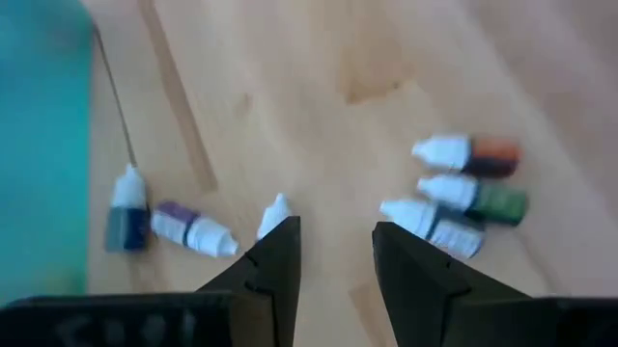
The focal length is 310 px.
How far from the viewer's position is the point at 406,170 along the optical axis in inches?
6.67

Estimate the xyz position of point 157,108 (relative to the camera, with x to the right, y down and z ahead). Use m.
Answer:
(-0.099, -0.044, 0.199)

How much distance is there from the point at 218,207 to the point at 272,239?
10.3cm

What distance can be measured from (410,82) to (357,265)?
10.8cm

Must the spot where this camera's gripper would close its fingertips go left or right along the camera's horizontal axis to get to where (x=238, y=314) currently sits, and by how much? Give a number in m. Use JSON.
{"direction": "left", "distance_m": 0.019}

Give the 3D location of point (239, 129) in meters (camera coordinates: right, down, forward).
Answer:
(-0.043, -0.028, 0.188)

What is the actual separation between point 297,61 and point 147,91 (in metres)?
0.101

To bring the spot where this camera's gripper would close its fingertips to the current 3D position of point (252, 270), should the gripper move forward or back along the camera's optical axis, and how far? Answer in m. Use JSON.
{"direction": "back", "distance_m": 0.043}

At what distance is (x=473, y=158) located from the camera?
0.150 m

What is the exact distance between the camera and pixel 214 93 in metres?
0.197

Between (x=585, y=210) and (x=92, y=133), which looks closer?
(x=585, y=210)

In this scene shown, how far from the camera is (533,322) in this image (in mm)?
41

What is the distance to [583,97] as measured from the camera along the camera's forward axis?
16.6 centimetres

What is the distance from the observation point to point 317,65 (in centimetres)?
19.2

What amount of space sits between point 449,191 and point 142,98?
193 mm

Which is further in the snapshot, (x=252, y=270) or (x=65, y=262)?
(x=65, y=262)

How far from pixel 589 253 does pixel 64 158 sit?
0.297 metres

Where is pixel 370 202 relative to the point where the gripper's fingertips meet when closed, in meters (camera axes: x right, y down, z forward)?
(0.021, -0.005, 0.058)

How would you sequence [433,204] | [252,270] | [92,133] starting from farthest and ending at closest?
[92,133] > [433,204] > [252,270]

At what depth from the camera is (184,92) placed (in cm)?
20.0

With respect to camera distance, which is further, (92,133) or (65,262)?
(92,133)

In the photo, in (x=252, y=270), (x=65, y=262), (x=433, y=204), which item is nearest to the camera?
(x=252, y=270)

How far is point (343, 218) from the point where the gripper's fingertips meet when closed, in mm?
58

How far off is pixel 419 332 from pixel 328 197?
104mm

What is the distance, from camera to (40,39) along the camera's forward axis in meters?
0.220

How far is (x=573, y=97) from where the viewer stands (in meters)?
0.167

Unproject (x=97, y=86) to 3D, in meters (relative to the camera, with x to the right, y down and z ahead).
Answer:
(-0.145, -0.061, 0.210)
